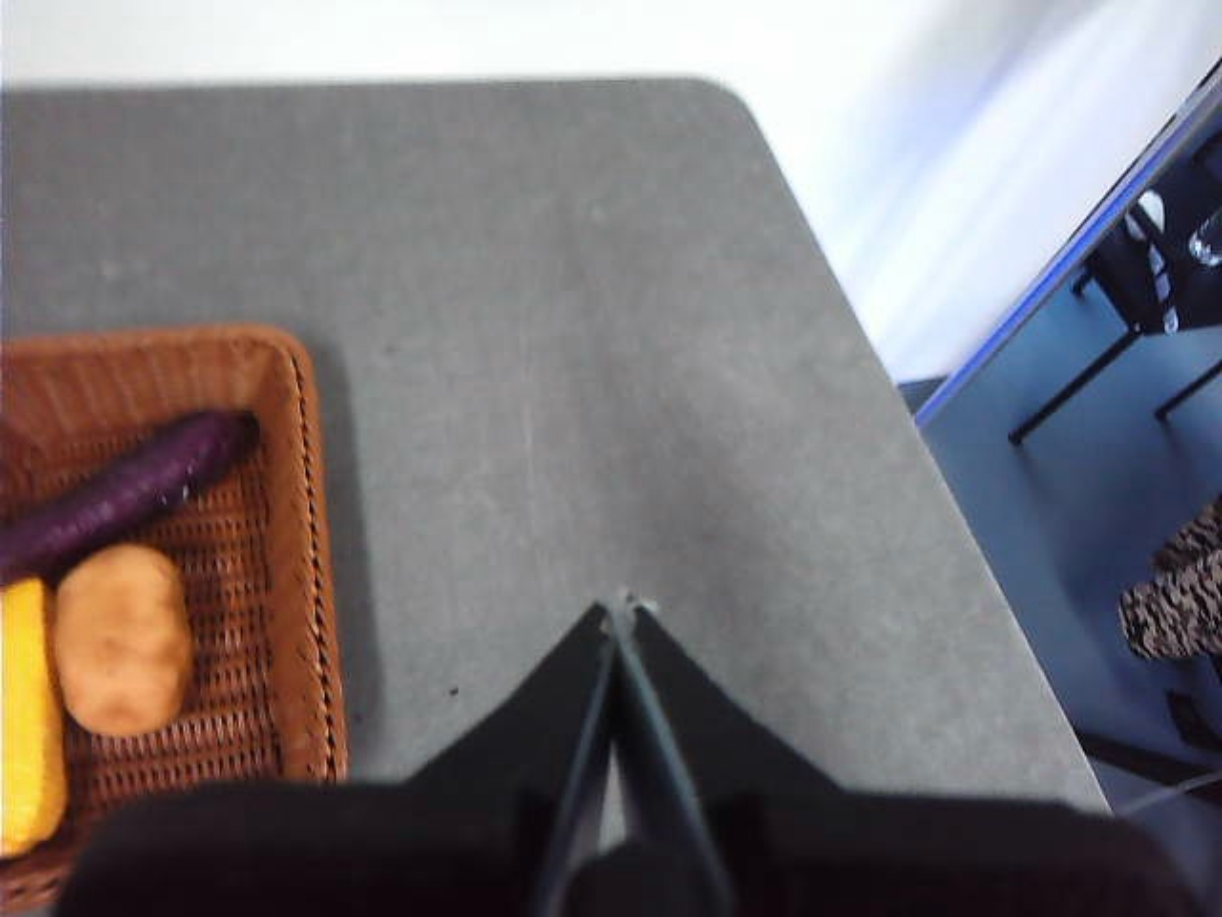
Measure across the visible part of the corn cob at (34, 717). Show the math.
Actual size ≈ 12.4 cm
Edge pixels: (34, 579), (34, 847)
Size in the image = 847 - 579 = 268 px
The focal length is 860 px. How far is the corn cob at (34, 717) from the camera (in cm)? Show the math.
Distance from the camera = focal length * actual size / size in the image = 860 * 12.4 / 268 = 39.8 cm
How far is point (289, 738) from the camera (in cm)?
43.7
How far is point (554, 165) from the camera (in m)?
0.729
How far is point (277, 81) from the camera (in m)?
0.699
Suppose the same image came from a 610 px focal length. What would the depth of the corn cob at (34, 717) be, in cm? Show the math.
Distance from the camera = focal length * actual size / size in the image = 610 * 12.4 / 268 = 28.2 cm
